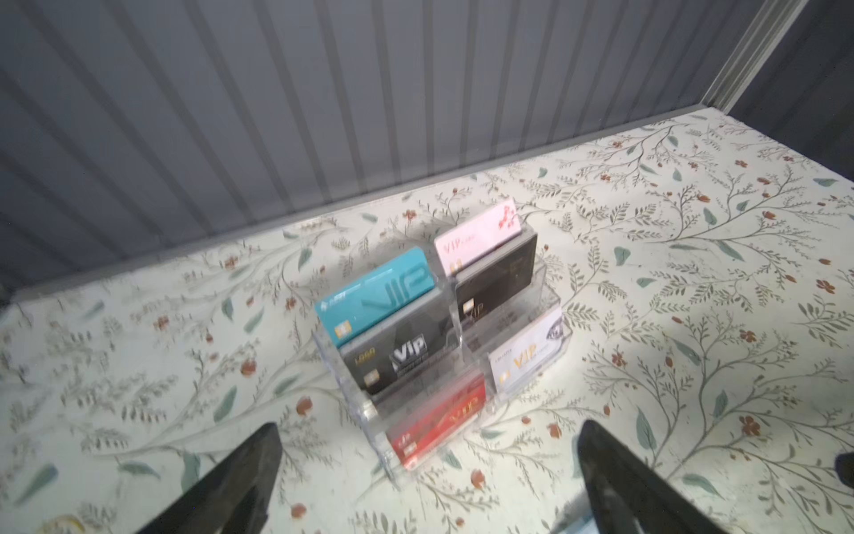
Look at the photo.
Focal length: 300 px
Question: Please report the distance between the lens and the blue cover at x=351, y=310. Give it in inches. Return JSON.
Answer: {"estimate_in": 8.5}

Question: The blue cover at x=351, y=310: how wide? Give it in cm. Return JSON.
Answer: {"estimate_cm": 3.4}

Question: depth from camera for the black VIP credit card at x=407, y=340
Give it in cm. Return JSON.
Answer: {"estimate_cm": 22.6}

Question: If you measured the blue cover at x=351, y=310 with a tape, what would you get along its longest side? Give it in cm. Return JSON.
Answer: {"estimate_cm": 8.7}

